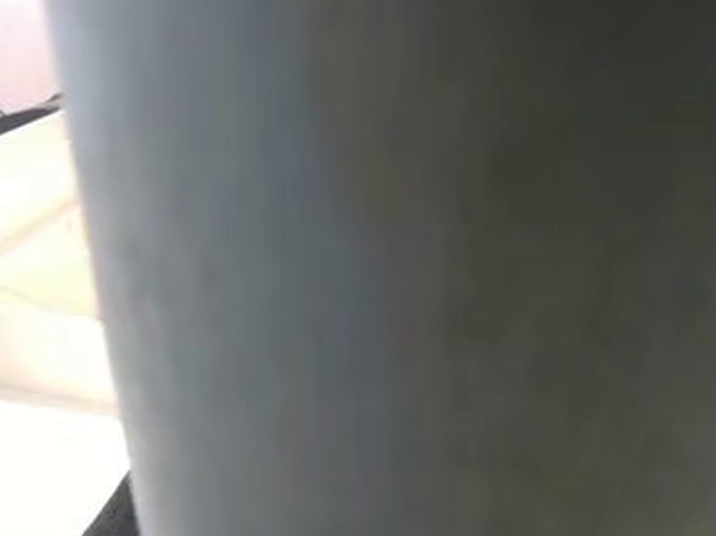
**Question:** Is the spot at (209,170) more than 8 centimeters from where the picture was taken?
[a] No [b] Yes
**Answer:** a

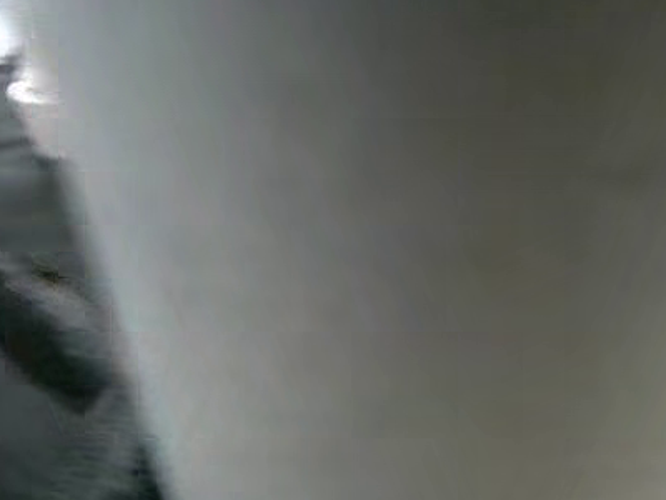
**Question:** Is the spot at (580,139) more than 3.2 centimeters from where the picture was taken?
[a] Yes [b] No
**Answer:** a

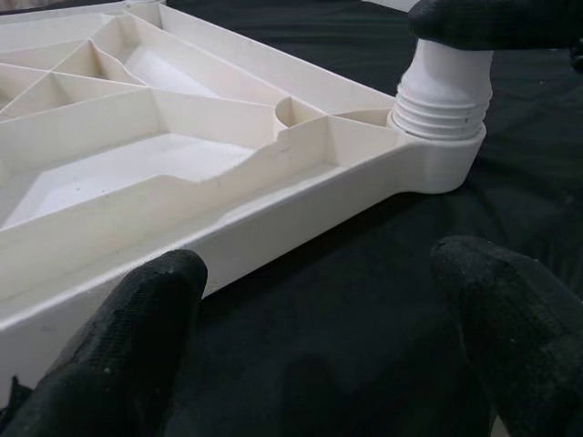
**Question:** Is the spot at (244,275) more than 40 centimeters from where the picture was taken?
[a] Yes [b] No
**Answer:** b

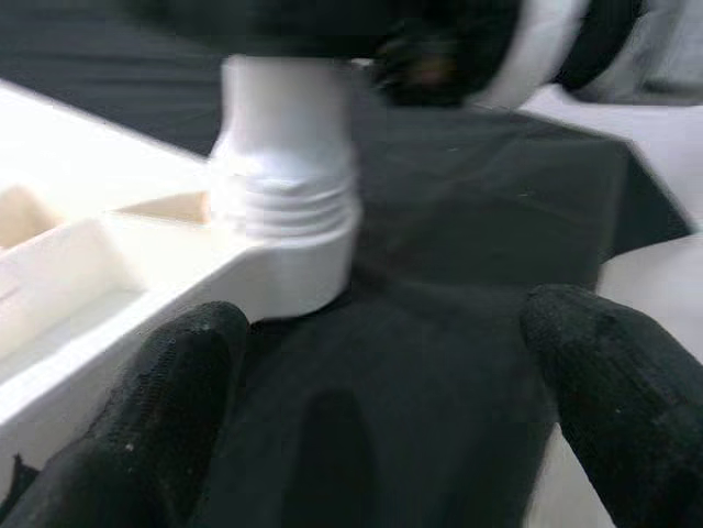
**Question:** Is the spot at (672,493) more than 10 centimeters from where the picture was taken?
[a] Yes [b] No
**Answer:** b

